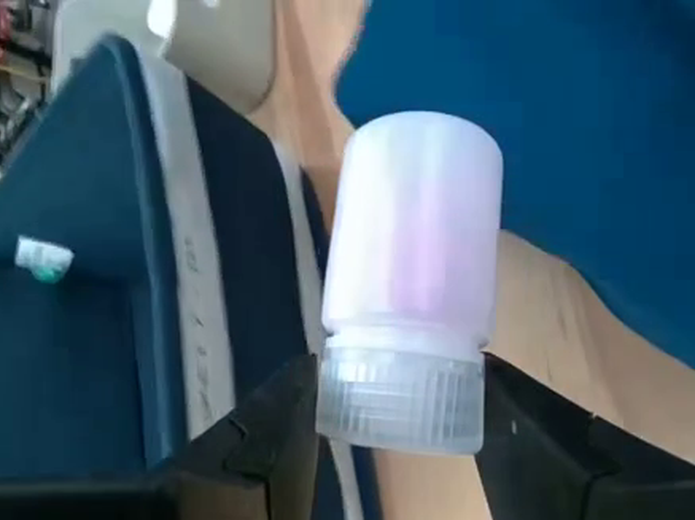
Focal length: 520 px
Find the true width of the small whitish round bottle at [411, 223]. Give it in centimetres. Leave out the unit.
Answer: 3.2
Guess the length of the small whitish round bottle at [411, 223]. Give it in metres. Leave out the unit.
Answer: 0.061
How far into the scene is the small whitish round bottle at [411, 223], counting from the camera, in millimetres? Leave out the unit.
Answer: 91
